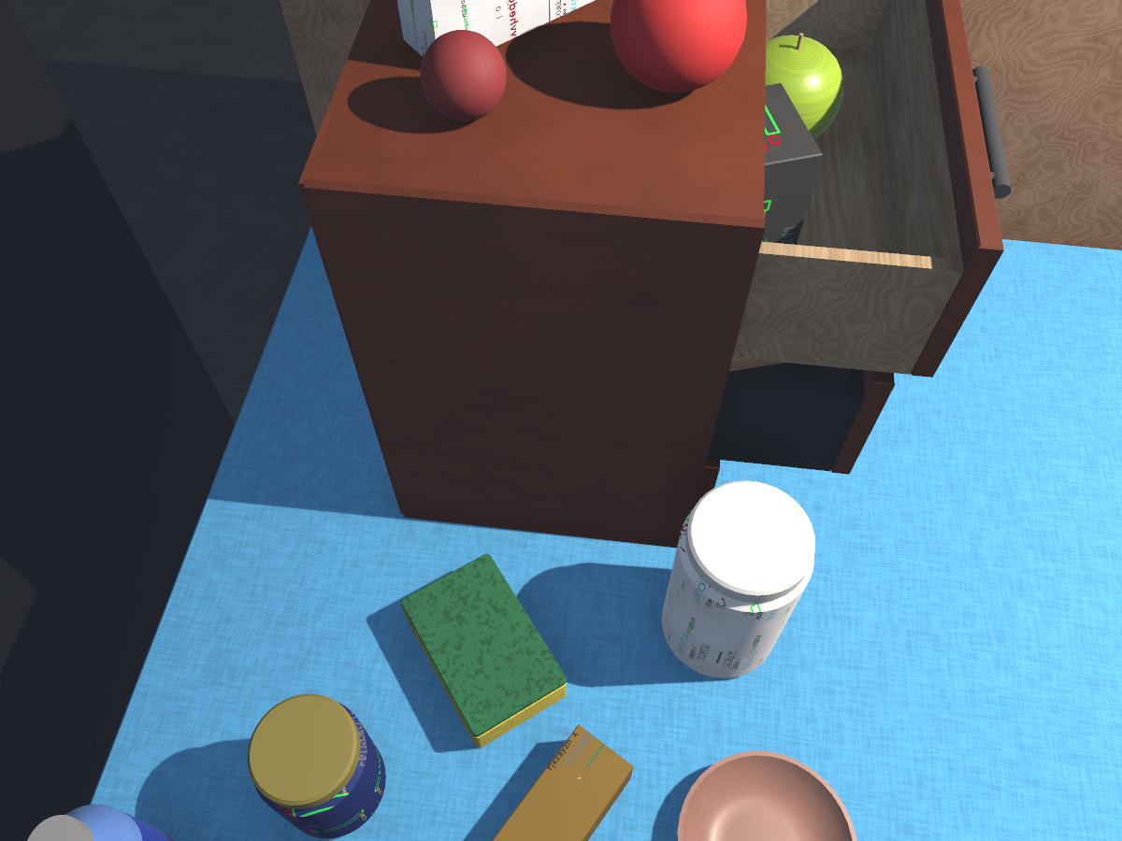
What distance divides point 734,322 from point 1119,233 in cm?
61.6

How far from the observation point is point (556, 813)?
0.60m

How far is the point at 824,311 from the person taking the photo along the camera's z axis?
504mm

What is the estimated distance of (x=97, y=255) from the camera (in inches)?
40.76

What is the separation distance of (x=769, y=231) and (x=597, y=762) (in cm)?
35.3

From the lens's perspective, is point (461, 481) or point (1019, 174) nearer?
point (461, 481)

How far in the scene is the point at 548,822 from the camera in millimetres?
593

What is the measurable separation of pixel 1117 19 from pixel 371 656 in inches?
29.47

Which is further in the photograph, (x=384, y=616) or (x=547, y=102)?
(x=384, y=616)

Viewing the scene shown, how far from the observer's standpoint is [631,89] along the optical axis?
500 millimetres

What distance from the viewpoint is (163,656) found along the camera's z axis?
0.69m

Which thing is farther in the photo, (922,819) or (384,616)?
(384,616)

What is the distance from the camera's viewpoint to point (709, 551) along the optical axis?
0.57 metres

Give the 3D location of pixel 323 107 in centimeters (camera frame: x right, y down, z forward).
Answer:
(-22.8, -30.1, 91.3)

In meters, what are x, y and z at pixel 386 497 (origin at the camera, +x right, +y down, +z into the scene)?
(-0.140, 0.062, 0.762)

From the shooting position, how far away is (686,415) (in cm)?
58.2

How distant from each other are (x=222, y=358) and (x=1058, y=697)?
1410 millimetres
